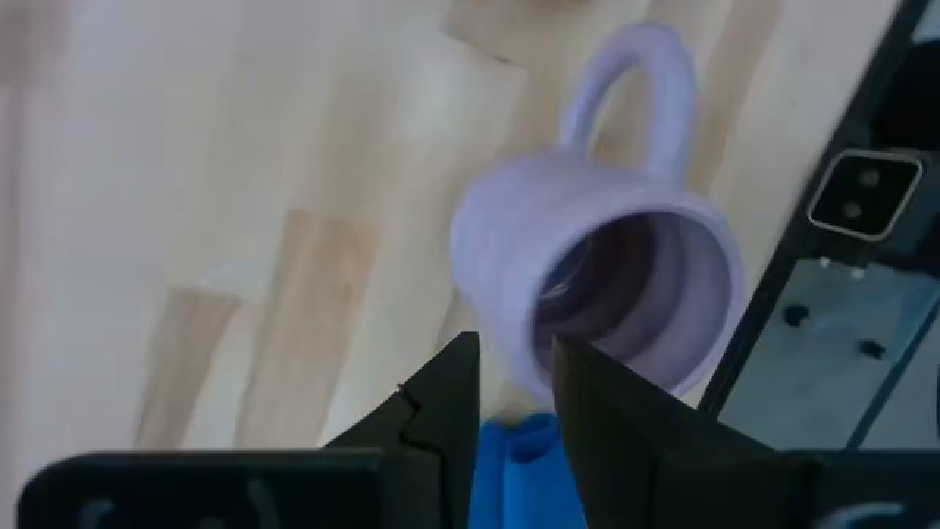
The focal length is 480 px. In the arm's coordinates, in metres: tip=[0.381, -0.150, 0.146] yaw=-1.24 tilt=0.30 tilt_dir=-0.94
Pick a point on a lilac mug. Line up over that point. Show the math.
Lilac mug: at (595, 254)
Spot straight below the gripper: (417, 238)
Offset right in the image ≈ 0.087 m
Offset up in the image ≈ -0.009 m
Image right, in the arm's axes = (cos(yaw), sin(yaw)) = (cos(-1.24), sin(-1.24)) = (0.325, -0.946)
Image up, in the arm's axes = (-sin(yaw), cos(yaw)) = (0.946, 0.325)
Move = offset right × image right + offset up × image up = 0.087 × (0.325, -0.946) + (-0.009) × (0.946, 0.325) = (0.020, -0.085) m
Goal = tip + move = (0.381, -0.150) + (0.020, -0.085) = (0.401, -0.235) m
Length of the move = √(0.020² + (-0.085)²) = 0.087 m
Already lined up (within 0.02 m)? 0.087 ≥ 0.02, so no
